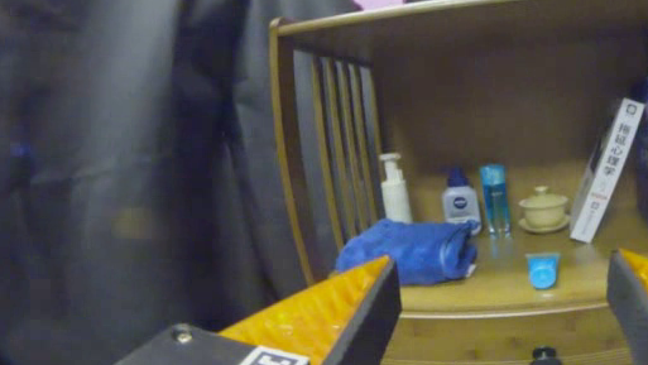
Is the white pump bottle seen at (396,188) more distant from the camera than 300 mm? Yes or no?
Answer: yes
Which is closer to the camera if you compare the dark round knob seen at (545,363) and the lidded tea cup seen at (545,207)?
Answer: the dark round knob
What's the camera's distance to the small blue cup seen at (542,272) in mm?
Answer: ~419 mm
